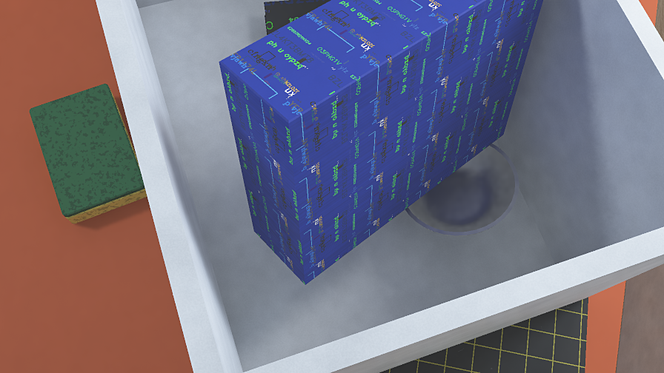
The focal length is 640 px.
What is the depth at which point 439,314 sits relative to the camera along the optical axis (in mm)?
302

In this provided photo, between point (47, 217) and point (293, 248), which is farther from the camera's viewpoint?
point (47, 217)

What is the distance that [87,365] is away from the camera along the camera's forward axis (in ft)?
1.616

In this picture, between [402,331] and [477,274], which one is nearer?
[402,331]

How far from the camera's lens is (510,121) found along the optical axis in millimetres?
546

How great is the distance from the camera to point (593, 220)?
0.467 m

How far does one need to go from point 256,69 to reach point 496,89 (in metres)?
0.201

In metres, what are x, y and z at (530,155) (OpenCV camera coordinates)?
(0.165, -0.025, 0.528)

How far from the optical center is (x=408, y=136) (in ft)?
1.343

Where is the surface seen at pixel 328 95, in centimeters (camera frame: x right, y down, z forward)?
(-0.2, -4.6, 32.2)

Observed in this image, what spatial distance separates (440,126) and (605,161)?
0.375ft

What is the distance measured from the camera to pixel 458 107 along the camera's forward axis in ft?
1.421

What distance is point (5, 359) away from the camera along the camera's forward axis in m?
0.490

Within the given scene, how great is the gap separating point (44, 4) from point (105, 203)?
0.736ft

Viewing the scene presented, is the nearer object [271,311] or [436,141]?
[436,141]

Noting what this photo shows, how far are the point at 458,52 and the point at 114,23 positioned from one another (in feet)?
0.652

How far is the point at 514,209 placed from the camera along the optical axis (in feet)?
1.830
